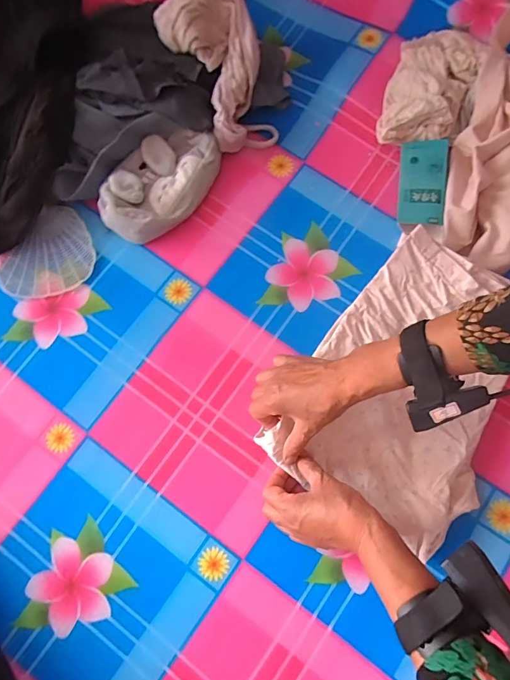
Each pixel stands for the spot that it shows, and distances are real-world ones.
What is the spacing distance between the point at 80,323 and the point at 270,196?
318mm

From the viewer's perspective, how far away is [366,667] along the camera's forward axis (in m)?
0.41

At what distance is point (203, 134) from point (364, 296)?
31.3cm

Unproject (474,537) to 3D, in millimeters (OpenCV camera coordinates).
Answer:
(252, 228, 429)

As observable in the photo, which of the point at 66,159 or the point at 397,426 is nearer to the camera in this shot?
the point at 397,426

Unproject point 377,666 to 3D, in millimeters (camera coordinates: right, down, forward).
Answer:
(134, 356, 404)

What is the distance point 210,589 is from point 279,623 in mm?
87

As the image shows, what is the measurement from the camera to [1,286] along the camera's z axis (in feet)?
1.88

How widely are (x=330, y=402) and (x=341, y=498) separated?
0.09m

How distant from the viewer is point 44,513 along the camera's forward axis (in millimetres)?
491

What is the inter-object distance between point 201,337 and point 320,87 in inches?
16.28

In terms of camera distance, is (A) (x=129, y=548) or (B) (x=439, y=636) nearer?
(B) (x=439, y=636)

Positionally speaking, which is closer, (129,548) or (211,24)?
(129,548)

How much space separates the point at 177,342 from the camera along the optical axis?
1.756 feet

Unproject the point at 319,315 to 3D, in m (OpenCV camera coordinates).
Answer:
(0.088, -0.032, 0.536)

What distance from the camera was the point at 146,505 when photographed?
478 millimetres

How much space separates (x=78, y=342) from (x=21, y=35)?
41.6cm

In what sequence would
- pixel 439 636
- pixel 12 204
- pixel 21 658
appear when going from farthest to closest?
1. pixel 12 204
2. pixel 21 658
3. pixel 439 636

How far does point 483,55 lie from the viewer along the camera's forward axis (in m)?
0.55

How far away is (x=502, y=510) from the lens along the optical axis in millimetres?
432

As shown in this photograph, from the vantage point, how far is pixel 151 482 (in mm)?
486

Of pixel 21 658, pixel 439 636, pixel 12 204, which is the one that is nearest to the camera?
pixel 439 636

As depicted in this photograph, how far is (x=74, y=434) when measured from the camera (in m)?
0.51
